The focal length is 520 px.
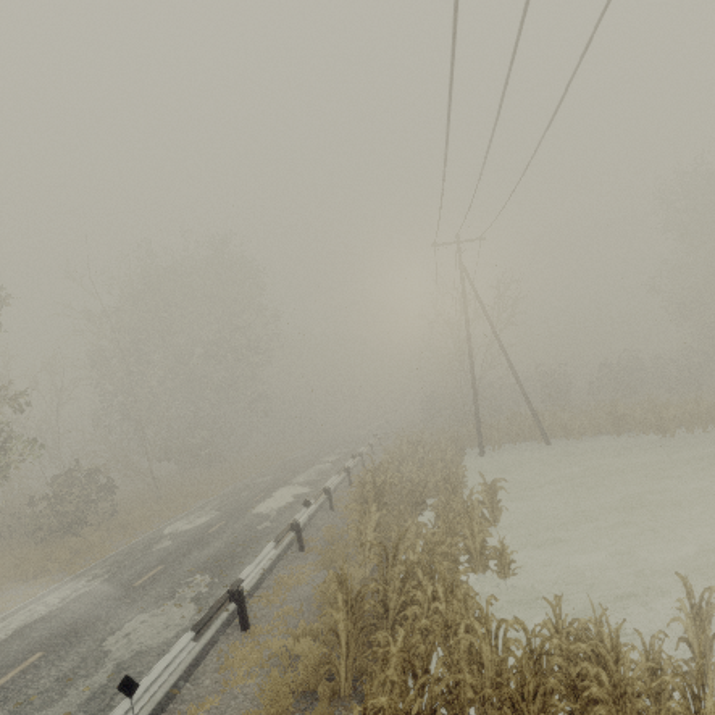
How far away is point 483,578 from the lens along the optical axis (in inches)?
471

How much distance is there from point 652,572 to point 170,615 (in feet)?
36.5

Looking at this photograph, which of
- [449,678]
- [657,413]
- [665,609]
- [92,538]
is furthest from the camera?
[657,413]

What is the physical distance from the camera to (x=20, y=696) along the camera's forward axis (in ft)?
29.9

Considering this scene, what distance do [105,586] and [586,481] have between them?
1725 cm

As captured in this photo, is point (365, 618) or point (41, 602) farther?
point (41, 602)

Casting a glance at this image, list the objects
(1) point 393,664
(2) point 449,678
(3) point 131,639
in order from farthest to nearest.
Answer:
(3) point 131,639 → (1) point 393,664 → (2) point 449,678

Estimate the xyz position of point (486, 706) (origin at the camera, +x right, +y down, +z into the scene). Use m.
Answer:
(1.82, 4.91, 6.85)

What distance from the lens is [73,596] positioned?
14610 mm

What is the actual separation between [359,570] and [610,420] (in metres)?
21.3

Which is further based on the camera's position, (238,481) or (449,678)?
(238,481)

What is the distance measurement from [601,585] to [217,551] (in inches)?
454

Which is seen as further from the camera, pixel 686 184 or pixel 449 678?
pixel 686 184

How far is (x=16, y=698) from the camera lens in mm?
9074

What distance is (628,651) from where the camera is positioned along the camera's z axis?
5.83 m

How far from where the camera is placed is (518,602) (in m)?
10.9

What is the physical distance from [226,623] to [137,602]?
333 cm

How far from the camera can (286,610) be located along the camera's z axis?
11092 millimetres

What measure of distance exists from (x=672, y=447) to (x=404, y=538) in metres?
16.3

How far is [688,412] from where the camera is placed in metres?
24.0

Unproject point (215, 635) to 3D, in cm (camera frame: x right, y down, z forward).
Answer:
(-293, 580, 1051)
